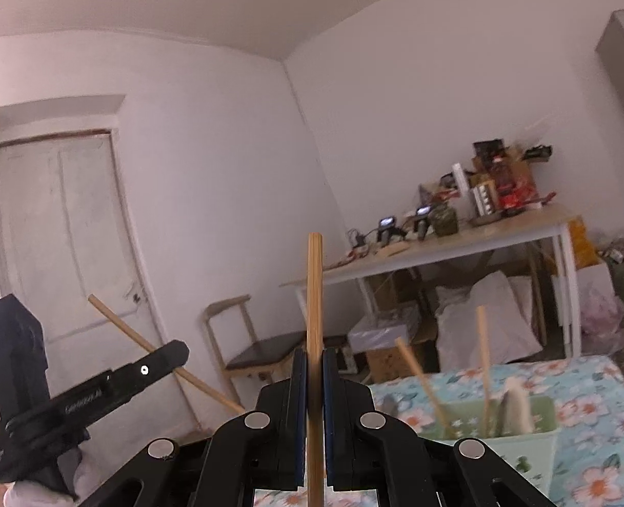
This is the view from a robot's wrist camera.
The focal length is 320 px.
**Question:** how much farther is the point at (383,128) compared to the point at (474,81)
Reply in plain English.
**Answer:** It's 52 centimeters farther away.

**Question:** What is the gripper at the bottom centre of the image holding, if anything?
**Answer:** A thin wooden stick

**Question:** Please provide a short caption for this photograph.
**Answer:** Robot grippers at work in a cluttered room

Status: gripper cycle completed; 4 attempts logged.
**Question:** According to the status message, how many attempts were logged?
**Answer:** 4 attempts

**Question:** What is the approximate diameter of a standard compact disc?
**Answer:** 12 centimetres

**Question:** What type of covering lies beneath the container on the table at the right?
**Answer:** A floral tablecloth

